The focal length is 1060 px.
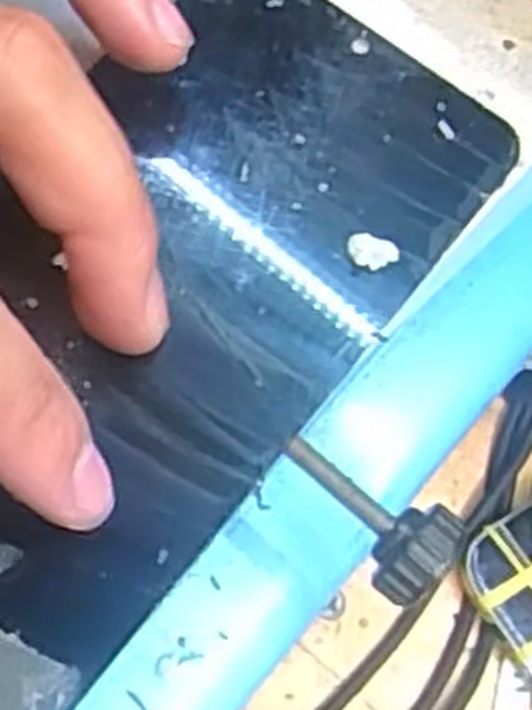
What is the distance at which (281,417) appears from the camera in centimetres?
18.0

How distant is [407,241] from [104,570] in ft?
0.247

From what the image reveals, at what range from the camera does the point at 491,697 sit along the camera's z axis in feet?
0.990

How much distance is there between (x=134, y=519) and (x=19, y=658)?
0.090 feet

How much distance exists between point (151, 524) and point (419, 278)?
62 millimetres

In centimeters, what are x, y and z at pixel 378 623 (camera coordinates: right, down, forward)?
(3.0, 7.3, 30.5)

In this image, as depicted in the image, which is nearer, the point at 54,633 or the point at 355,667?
the point at 54,633

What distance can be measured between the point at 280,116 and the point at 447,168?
0.103 feet

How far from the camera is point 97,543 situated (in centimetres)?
17.2

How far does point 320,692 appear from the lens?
0.299 metres

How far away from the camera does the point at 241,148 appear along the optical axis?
0.191 meters

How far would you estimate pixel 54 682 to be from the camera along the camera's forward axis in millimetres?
165

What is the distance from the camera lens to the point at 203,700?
0.221 metres

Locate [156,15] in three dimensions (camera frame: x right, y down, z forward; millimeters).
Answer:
(-18, -57, 172)

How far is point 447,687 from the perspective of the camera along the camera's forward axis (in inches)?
11.91

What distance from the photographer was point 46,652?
166mm

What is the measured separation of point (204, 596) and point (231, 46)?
0.111 meters

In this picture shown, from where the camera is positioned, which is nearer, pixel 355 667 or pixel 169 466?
pixel 169 466

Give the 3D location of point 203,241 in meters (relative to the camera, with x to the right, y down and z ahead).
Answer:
(-0.011, -0.020, 0.186)
